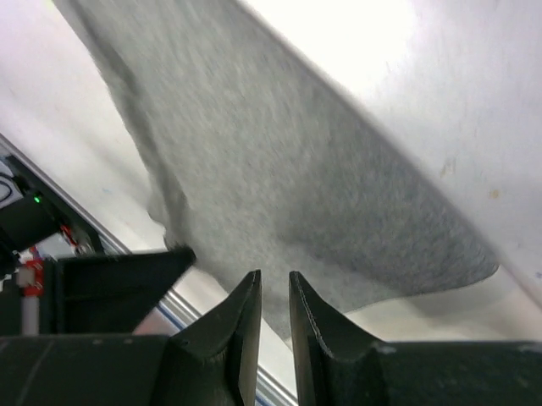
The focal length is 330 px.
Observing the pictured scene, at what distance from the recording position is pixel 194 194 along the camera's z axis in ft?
0.655

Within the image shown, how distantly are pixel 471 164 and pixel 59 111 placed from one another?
1.004ft

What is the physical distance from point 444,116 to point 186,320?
0.347 m

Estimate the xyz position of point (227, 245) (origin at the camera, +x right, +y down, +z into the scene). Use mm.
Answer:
(-31, 23, 206)

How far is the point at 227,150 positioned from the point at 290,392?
24.4 centimetres

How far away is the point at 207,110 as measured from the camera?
6.19 inches

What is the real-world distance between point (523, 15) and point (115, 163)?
26.5 centimetres

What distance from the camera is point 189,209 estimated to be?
0.211 metres

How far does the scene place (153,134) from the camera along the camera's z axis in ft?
0.648

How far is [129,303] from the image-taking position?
20.2 centimetres

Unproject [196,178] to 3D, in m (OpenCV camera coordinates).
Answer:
(-0.046, -0.017, 0.189)

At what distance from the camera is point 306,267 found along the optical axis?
172mm

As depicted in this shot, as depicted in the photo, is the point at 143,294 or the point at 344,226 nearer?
the point at 344,226

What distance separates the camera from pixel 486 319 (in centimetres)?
12.5

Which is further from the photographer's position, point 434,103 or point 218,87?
point 218,87

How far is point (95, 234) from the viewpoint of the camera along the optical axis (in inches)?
16.00

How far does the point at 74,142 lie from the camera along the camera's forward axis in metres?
0.296

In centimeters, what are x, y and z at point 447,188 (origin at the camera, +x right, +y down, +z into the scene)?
(5.4, -0.6, 10.6)

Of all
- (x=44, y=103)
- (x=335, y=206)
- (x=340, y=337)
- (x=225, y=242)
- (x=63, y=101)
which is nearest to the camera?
(x=340, y=337)

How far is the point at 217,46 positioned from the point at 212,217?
0.098m

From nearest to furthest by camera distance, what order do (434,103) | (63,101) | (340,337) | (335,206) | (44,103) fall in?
(340,337) → (434,103) → (335,206) → (63,101) → (44,103)
